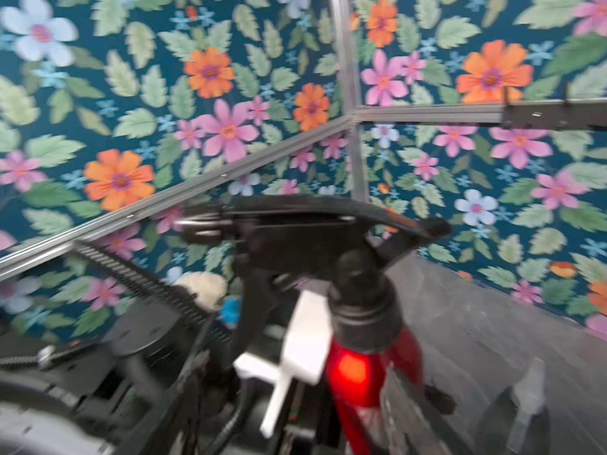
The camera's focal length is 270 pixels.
gripper tip distance to the whitish spray nozzle at 529,389:
37.1 centimetres
